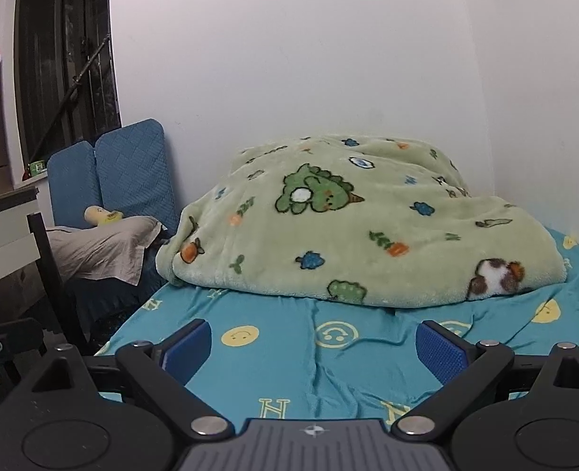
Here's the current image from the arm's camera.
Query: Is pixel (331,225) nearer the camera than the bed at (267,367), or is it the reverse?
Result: The bed at (267,367).
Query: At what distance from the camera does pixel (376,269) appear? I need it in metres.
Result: Approximately 0.611 metres.
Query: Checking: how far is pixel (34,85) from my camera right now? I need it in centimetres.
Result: Approximately 147.9 centimetres.
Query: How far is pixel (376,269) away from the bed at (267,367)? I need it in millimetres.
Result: Approximately 266 millimetres.
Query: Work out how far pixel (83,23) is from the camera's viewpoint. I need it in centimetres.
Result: Approximately 135.6 centimetres.
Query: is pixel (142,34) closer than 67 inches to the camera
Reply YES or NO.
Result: YES.
